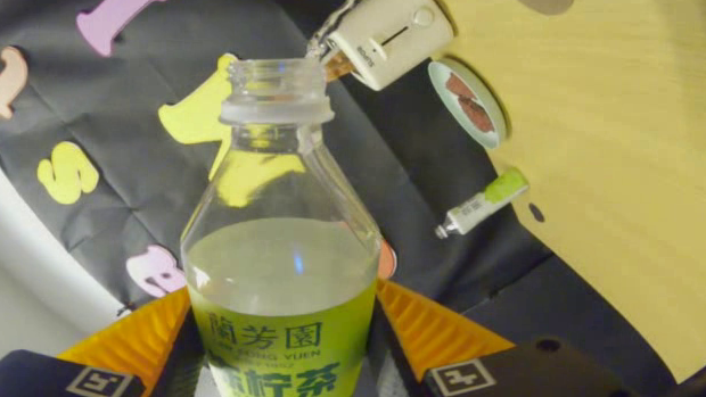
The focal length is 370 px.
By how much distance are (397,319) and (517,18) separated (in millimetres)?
437

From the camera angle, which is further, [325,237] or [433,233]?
[433,233]

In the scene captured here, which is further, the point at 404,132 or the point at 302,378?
the point at 404,132

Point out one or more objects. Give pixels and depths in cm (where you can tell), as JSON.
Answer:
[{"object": "wooden table", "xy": [686, 167]}, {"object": "small plate", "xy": [467, 102], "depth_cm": 69.3}, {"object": "green-capped tube", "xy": [483, 204], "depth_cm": 70.9}, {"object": "clear bottle", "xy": [281, 281]}, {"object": "cream toaster-like appliance", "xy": [390, 31], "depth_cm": 48.1}]

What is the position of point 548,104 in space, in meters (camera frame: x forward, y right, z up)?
(0.470, 0.295, 0.139)

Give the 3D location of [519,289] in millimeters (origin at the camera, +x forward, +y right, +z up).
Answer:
(950, 486, -320)

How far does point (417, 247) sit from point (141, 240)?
805 mm

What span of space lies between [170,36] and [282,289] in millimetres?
853

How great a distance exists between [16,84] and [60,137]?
27.5 cm

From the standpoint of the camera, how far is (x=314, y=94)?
0.099 meters

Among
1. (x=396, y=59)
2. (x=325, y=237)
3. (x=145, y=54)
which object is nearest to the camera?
(x=325, y=237)

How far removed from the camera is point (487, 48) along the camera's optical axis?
50.3cm

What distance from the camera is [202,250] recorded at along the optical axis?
97 millimetres

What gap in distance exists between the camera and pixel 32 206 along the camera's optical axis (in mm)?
917

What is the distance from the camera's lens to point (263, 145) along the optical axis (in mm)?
97

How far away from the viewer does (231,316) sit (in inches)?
3.77

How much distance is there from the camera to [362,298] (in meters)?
0.109

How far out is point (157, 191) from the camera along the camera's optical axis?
0.911 metres
